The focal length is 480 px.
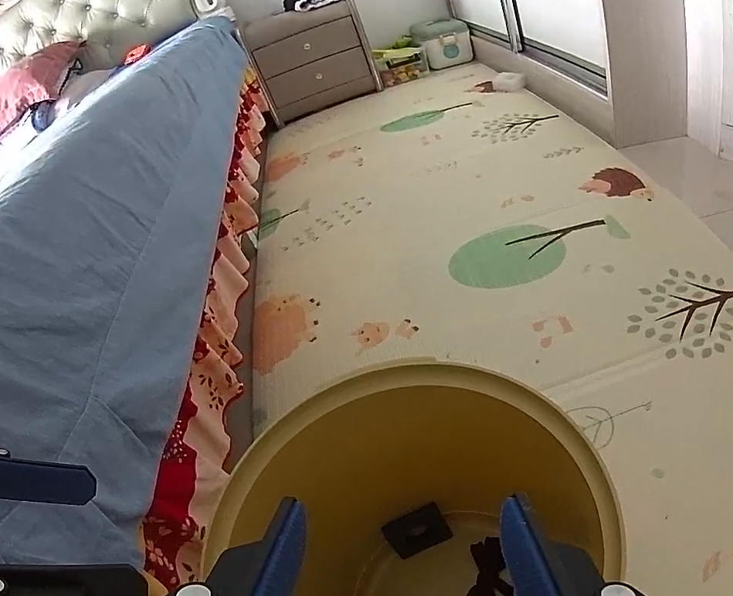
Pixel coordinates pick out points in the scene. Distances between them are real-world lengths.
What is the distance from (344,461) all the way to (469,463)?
11.7 cm

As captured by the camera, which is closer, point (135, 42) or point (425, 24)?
point (135, 42)

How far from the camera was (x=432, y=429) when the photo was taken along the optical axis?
0.39 metres

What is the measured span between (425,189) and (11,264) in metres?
0.87

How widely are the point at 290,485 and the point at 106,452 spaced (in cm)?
16.1

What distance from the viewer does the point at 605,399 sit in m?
0.56

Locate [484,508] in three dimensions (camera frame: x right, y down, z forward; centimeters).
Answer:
(12.8, 22.4, 46.5)

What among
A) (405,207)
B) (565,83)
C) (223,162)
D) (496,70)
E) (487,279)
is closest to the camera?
(487,279)

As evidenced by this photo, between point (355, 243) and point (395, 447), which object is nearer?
point (395, 447)

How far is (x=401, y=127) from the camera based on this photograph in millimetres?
1367

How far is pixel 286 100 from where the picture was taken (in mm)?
1687

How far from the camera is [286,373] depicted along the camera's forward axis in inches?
30.33

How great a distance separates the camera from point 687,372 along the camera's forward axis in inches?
21.20

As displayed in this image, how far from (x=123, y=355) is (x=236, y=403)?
0.31 metres

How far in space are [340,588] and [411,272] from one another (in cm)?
56.1

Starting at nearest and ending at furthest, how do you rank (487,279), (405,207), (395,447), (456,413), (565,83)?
1. (456,413)
2. (395,447)
3. (487,279)
4. (405,207)
5. (565,83)

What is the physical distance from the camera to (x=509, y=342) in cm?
67.4

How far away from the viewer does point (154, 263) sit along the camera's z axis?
0.54m

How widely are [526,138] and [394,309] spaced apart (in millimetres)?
638

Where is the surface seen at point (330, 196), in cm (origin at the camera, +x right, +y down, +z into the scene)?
(-9.1, -25.3, 116.3)

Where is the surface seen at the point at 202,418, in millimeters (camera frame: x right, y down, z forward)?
(-202, 140, 543)

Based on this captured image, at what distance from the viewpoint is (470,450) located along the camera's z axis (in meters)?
0.40

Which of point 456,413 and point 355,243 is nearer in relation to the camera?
point 456,413
